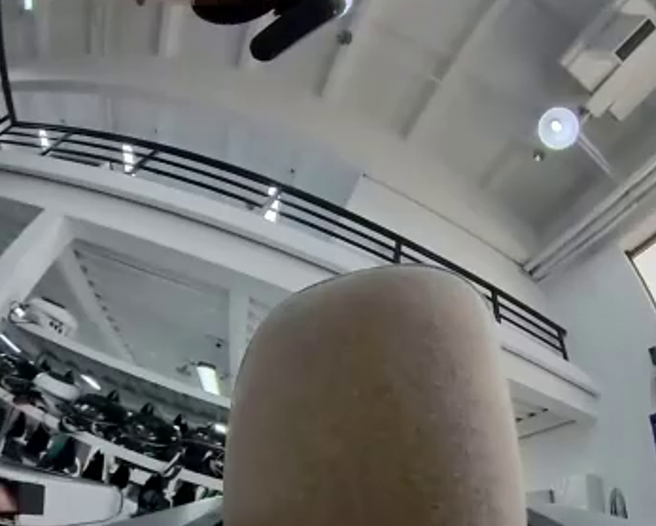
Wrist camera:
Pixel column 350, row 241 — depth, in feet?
Maybe 8.6 ft.
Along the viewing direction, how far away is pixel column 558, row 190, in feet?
Around 12.5 ft.
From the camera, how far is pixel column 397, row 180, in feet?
That's 12.7 ft.
